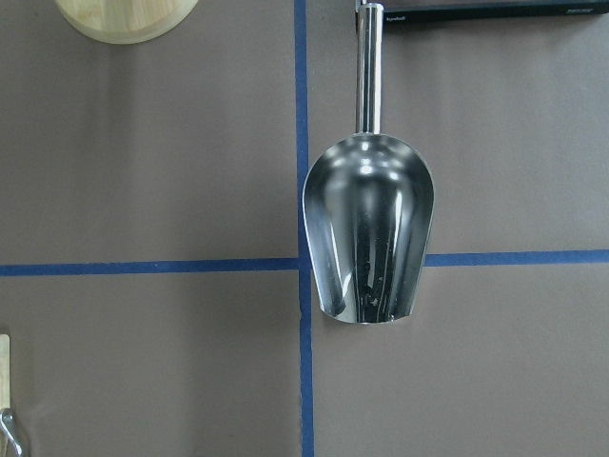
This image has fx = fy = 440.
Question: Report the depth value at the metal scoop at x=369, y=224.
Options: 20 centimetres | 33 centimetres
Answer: 33 centimetres

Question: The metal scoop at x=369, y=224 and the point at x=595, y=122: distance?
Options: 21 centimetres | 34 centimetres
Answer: 21 centimetres

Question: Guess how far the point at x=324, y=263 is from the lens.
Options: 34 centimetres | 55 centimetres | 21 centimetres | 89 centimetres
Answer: 34 centimetres

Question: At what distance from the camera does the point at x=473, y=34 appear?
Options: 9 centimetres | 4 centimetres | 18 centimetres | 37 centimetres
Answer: 37 centimetres

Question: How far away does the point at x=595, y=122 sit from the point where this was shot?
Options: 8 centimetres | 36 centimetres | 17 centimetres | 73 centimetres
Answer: 36 centimetres

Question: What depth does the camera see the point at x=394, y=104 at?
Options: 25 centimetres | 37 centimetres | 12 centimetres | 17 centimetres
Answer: 37 centimetres

